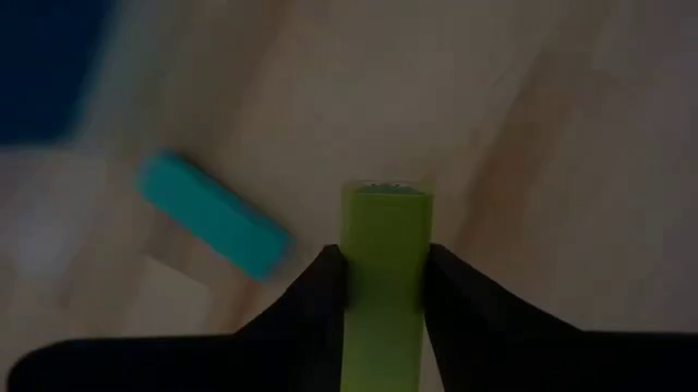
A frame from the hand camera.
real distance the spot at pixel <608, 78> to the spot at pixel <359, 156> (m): 0.112
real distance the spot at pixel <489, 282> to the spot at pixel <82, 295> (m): 0.219
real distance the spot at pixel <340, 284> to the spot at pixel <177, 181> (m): 0.122
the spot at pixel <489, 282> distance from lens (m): 0.078
